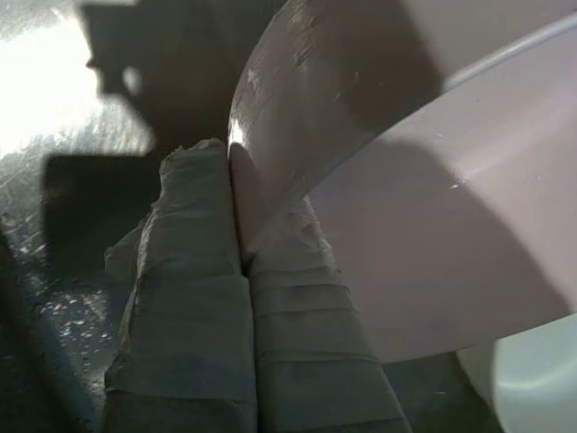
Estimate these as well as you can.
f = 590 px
Question: does the spot at pixel [138, 85] exceed 9.7 centimeters in distance from the camera
A) Yes
B) No
Answer: A

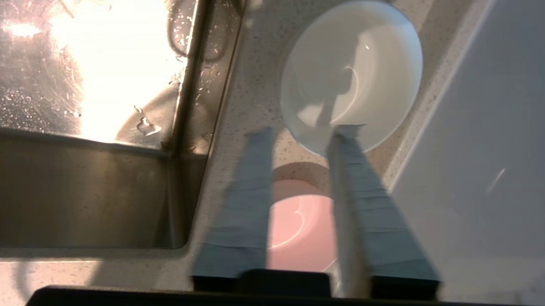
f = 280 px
Question: does the white bowl at [351, 62] exceed 10 centimeters in distance from the camera
A) Yes
B) No
Answer: A

